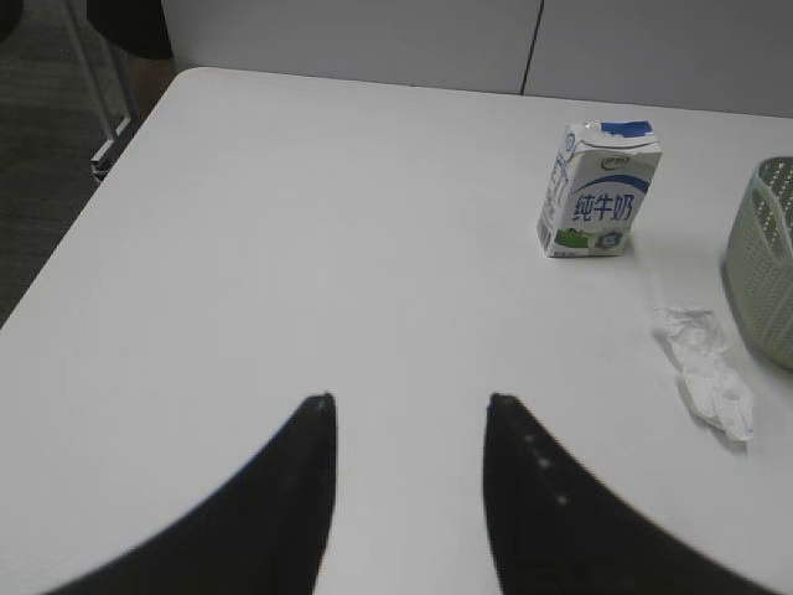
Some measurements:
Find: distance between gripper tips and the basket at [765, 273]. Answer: 39.7 cm
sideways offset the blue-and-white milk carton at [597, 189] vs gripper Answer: 14.7 cm to the right
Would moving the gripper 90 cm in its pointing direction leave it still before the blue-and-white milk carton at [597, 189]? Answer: no
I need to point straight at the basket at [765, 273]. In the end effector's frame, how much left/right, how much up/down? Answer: 24.9 cm to the right, 7.2 cm down
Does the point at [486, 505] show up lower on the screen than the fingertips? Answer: yes
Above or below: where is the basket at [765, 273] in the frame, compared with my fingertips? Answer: above
